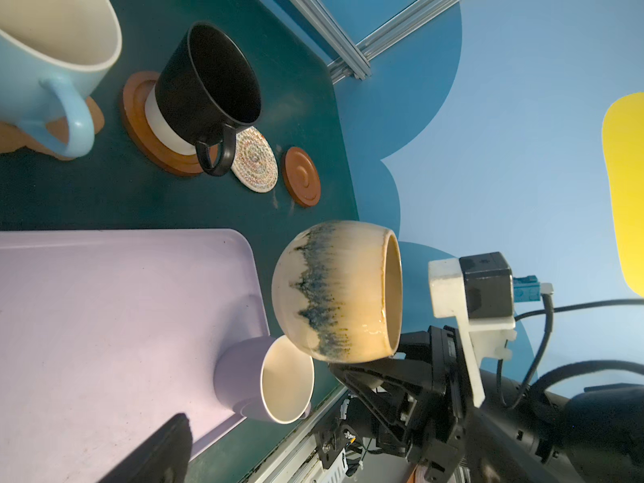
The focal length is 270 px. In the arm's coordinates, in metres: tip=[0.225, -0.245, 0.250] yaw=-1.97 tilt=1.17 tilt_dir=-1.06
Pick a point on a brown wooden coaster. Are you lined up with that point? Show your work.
Brown wooden coaster: at (180, 165)
Where the gripper would land if lowered vertically: (324, 421)
Error right in the image ≈ 0.031 m, after correcting for the viewing angle (in raw pixels, the point is left of the landing spot)
Error up in the image ≈ 0.226 m
Image right, in the arm's axes = (cos(yaw), sin(yaw)) = (cos(-1.97), sin(-1.97)) = (-0.389, -0.921)
Image up, in the arm's axes = (-sin(yaw), cos(yaw)) = (0.921, -0.389)
Move = error right * image right + error up * image up = 0.031 * (-0.389, -0.921) + 0.226 * (0.921, -0.389) = (0.196, -0.116) m
Target = tip + move = (0.225, -0.245) + (0.196, -0.116) = (0.421, -0.361) m
Length of the move = sqrt(0.196^2 + (-0.116)^2) = 0.228 m
Lined up (within 0.02 m)? 0.228 >= 0.02, so no
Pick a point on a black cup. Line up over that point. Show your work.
Black cup: at (193, 101)
Where the gripper would land if lowered vertically: (324, 421)
Error right in the image ≈ 0.000 m
Error up in the image ≈ 0.238 m
Image right, in the arm's axes = (cos(yaw), sin(yaw)) = (cos(-1.97), sin(-1.97)) = (-0.389, -0.921)
Image up, in the arm's axes = (-sin(yaw), cos(yaw)) = (0.921, -0.389)
Move = error right * image right + error up * image up = 0.000 * (-0.389, -0.921) + 0.238 * (0.921, -0.389) = (0.219, -0.093) m
Target = tip + move = (0.225, -0.245) + (0.219, -0.093) = (0.444, -0.338) m
Length of the move = sqrt(0.219^2 + (-0.093)^2) = 0.238 m
Lined up before moving (within 0.02 m)? 0.238 >= 0.02, so no
